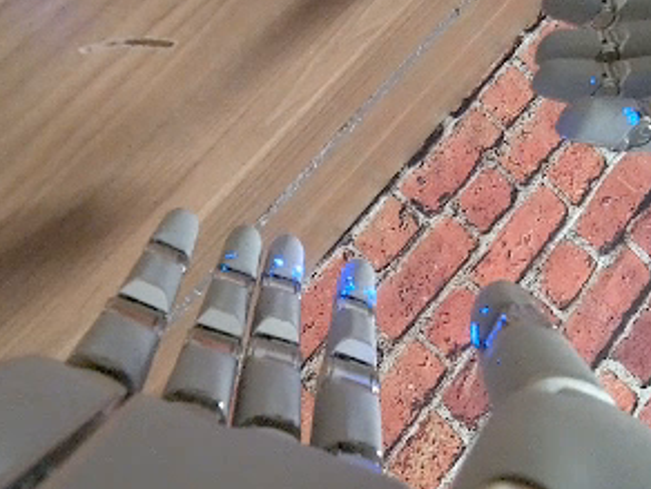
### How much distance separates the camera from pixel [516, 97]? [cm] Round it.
The depth is 75 cm.

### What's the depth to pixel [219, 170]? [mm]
Roughly 261 mm.

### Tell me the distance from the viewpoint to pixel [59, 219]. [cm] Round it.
Close to 18 cm.

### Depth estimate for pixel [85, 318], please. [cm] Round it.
Roughly 24 cm.

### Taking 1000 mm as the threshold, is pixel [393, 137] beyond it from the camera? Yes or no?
no

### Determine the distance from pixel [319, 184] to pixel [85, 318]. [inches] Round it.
It comes to 9 in.

